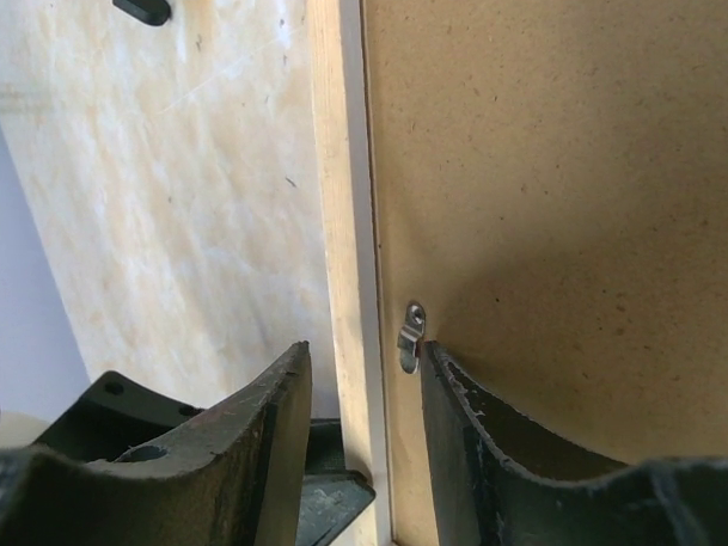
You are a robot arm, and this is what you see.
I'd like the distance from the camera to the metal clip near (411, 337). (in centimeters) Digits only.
15.6
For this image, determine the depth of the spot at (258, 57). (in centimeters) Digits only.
20.0
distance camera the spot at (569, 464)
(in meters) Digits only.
0.067
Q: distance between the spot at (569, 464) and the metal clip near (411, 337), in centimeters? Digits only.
9.0
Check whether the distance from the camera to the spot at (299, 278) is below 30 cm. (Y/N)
Y
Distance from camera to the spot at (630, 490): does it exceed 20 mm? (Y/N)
Y
